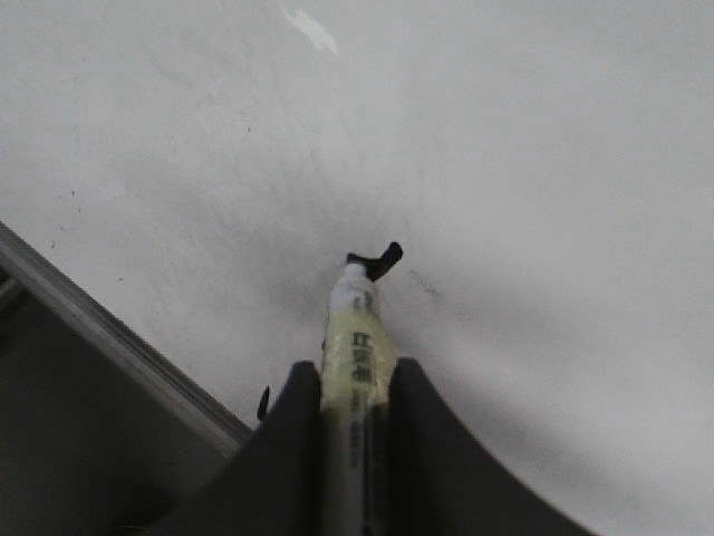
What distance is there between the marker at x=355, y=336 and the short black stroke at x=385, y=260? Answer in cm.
7.6

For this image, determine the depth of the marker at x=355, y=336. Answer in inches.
4.6

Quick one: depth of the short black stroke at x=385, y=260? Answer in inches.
7.5

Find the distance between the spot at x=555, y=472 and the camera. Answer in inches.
7.3

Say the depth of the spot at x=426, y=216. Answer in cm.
18.0

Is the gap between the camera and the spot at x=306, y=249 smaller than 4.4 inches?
no

